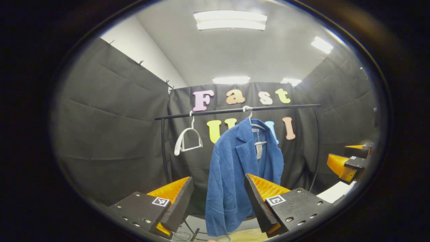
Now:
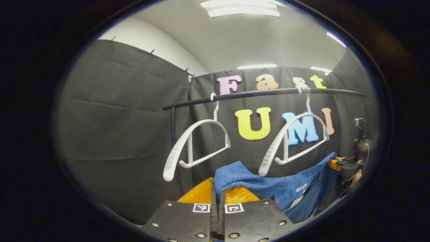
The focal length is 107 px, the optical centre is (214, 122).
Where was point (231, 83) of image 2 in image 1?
[205, 97]
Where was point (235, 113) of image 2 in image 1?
[207, 123]
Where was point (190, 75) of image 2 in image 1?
[170, 87]
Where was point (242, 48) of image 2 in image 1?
[219, 61]
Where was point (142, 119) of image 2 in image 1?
[130, 125]
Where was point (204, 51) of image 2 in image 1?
[184, 63]
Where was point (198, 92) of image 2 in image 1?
[176, 103]
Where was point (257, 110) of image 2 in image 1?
[225, 120]
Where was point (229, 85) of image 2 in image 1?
[203, 99]
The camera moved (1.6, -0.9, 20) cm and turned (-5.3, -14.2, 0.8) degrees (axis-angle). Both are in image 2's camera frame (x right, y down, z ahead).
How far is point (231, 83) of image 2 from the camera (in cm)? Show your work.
Match in image 1: (205, 97)
Lens distortion: too large to triangulate
Depth by eye ≈ 109.1 cm
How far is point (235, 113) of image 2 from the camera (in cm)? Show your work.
Match in image 1: (207, 123)
Lens distortion: small
Without the rotation = (207, 123) rotated by (5.3, 14.2, -0.8) degrees = (234, 113)
Shift in x = 234 - 235 = -1 px, too small to triangulate
Depth by eye ≈ 95.8 cm
